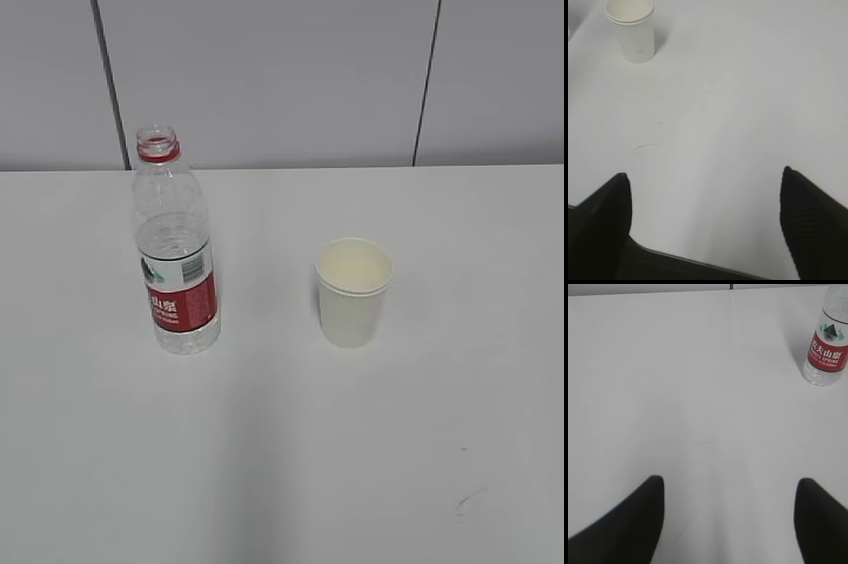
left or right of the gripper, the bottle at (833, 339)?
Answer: Right.
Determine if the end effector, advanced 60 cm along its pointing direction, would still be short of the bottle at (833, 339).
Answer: No.
